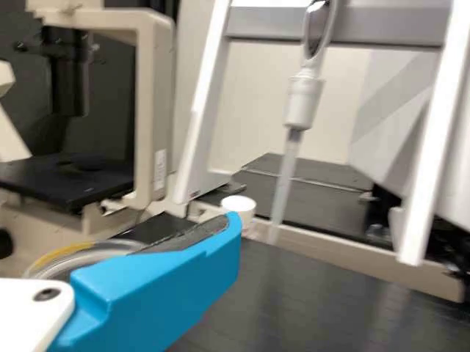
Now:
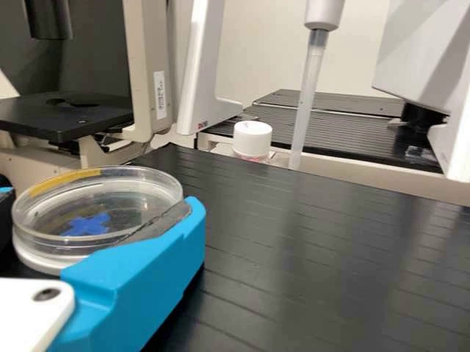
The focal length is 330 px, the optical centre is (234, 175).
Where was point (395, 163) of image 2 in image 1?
[359, 240]
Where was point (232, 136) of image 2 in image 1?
[219, 205]
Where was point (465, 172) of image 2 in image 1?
[412, 258]
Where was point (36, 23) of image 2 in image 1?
[58, 104]
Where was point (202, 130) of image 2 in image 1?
[194, 199]
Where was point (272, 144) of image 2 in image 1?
[254, 215]
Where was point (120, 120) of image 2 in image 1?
[122, 188]
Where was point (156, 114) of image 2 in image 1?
[154, 186]
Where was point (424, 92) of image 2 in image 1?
[386, 178]
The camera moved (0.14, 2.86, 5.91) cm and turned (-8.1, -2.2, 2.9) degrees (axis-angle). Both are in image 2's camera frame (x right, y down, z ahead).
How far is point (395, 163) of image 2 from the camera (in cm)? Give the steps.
Match in image 1: (359, 240)
Lens distortion: small
With the camera's turn undone = (359, 240) rotated by (8.1, 2.2, -2.9) degrees = (374, 187)
Disparity in y = 187 - 163 = 24 px
Pixels from centre = 187 - 175 = 12 px
Depth = (focal length × move down - pixels from centre × move ahead) / disparity = (330 × 2.86 - 12 × 5.91) / 24 = (943.8 - 70.92) / 24 = 872.88 / 24 = 36.4 cm
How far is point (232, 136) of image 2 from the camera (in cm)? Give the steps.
Match in image 1: (219, 205)
Lens distortion: small
With the camera's turn undone = (219, 205) rotated by (8.1, 2.2, -2.9) degrees = (232, 159)
Disparity in y = 159 - 136 = 23 px
Pixels from centre = 159 - 175 = -16 px
Depth = (focal length × move down - pixels from centre × move ahead) / disparity = (330 × 2.86 - (-16) × 5.91) / 23 = (943.8 - (-94.56)) / 23 = 1038.36 / 23 = 45.1 cm
